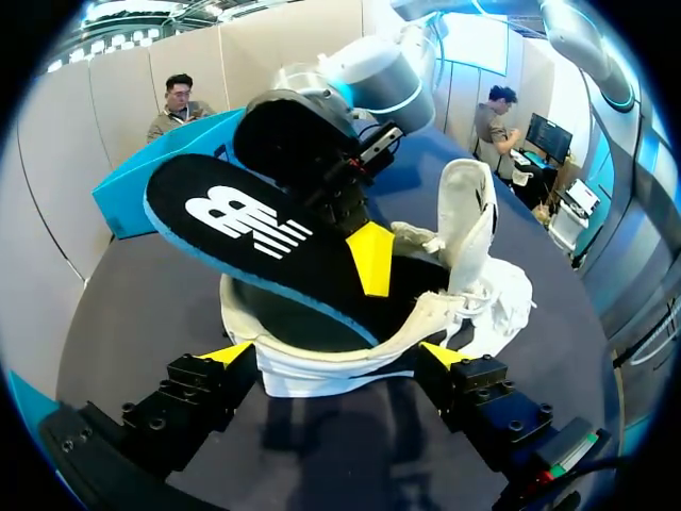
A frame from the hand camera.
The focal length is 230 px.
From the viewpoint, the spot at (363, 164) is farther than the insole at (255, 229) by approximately 66 millimetres.
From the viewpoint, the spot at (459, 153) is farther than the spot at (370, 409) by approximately 391 millimetres.
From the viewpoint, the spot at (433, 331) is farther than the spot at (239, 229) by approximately 29 millimetres.
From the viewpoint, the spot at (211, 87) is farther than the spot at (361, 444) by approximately 1411 millimetres.
